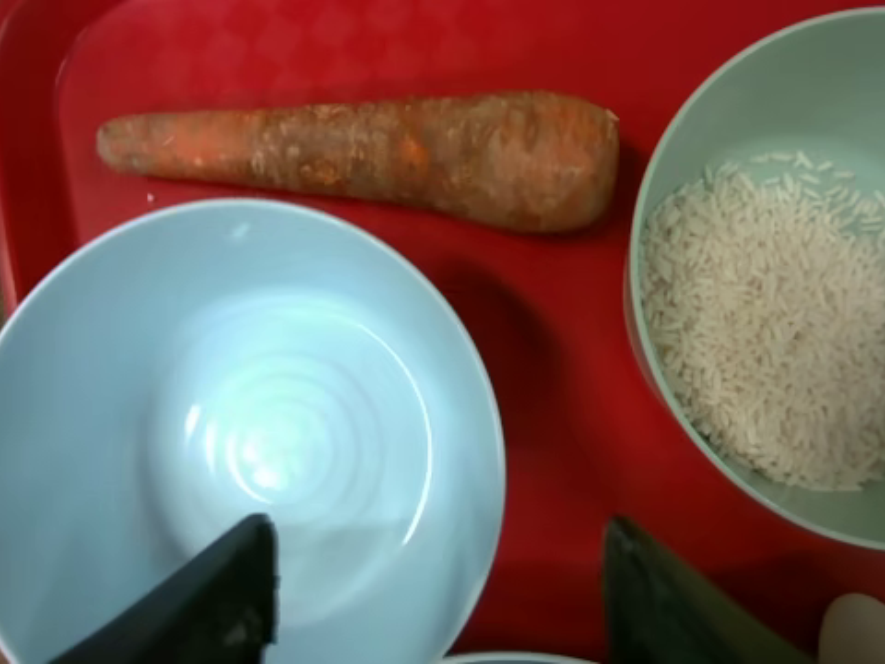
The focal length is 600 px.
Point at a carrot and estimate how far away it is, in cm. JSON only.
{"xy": [502, 159], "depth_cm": 14.6}
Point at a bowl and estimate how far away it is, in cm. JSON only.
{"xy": [231, 375], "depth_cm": 17.5}
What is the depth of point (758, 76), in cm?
14.0
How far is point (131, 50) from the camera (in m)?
0.186
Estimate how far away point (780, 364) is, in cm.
15.7
